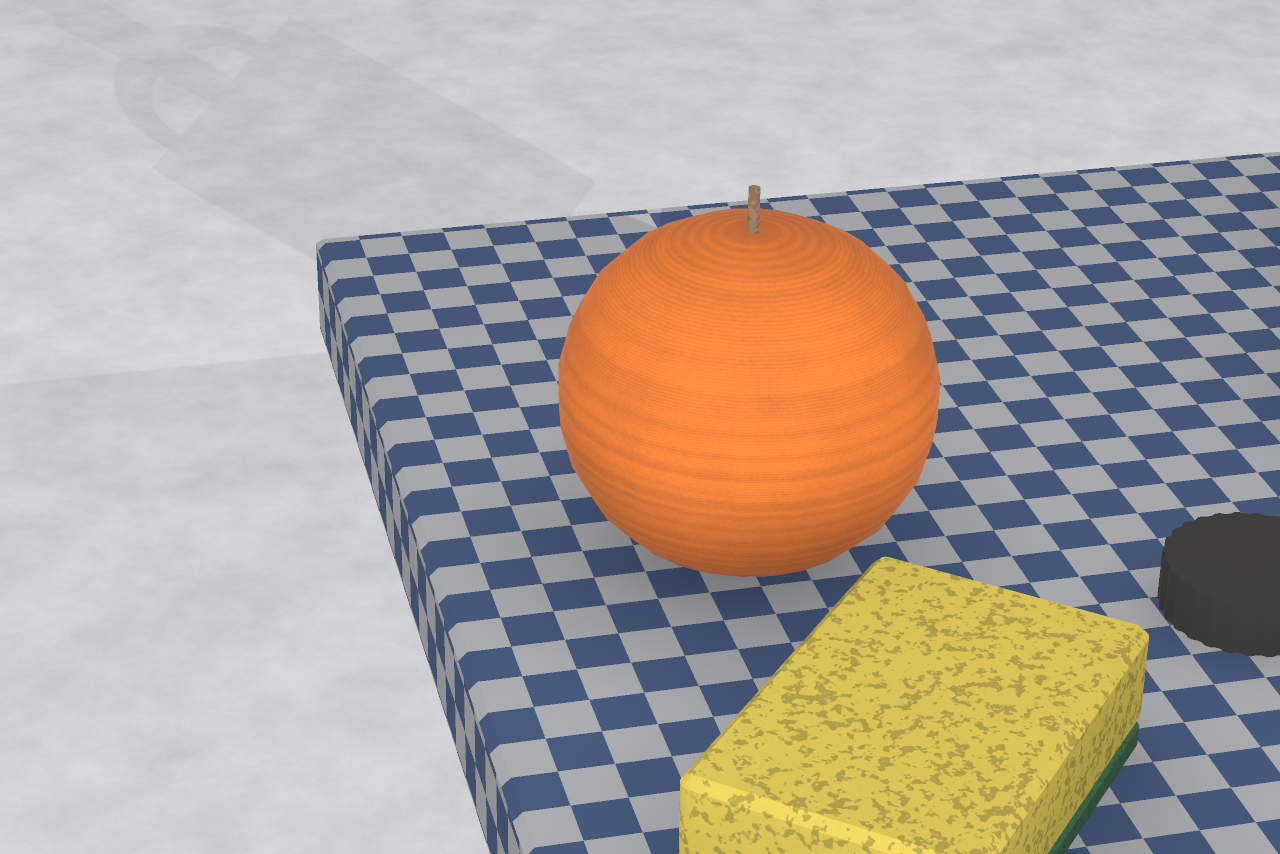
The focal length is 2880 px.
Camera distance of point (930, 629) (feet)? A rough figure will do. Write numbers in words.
two feet
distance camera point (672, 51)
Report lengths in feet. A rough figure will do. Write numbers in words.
ten feet
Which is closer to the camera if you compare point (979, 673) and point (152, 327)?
point (979, 673)
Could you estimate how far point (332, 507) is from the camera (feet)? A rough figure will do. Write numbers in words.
seven feet
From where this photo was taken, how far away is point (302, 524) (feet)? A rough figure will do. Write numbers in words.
seven feet
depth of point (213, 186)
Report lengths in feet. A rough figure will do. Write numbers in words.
nine feet
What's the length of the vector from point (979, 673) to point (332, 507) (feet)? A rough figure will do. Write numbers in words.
five feet
